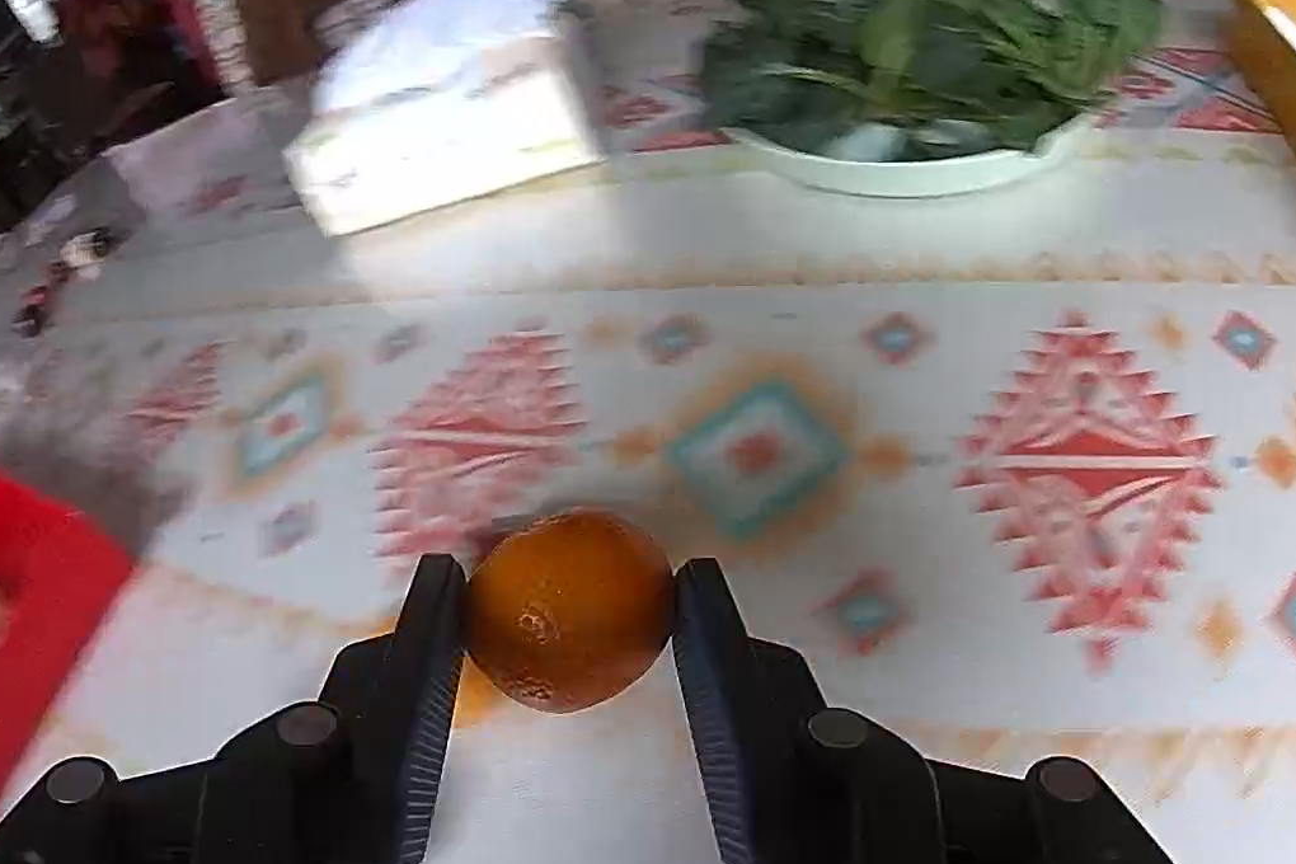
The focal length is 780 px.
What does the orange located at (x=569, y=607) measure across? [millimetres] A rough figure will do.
34 mm
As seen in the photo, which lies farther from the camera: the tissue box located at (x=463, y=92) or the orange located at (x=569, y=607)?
the tissue box
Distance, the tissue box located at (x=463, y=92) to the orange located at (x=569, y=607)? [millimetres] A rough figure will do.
273 mm
